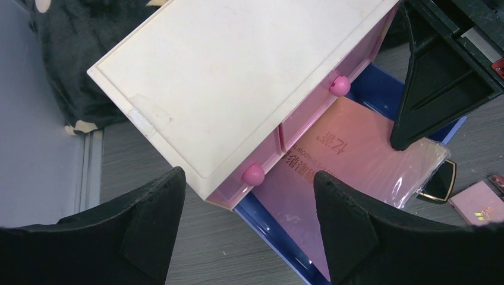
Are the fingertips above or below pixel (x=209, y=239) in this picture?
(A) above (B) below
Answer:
(A) above
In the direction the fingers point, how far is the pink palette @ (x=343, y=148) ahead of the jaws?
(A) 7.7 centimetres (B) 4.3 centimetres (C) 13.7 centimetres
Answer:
(A) 7.7 centimetres
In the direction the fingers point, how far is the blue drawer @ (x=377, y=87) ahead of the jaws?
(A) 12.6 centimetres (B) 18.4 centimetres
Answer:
(B) 18.4 centimetres
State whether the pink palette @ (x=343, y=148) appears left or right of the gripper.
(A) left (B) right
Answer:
(B) right
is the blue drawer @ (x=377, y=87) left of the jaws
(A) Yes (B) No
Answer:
(B) No
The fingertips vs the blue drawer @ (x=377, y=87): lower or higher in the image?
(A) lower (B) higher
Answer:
(A) lower
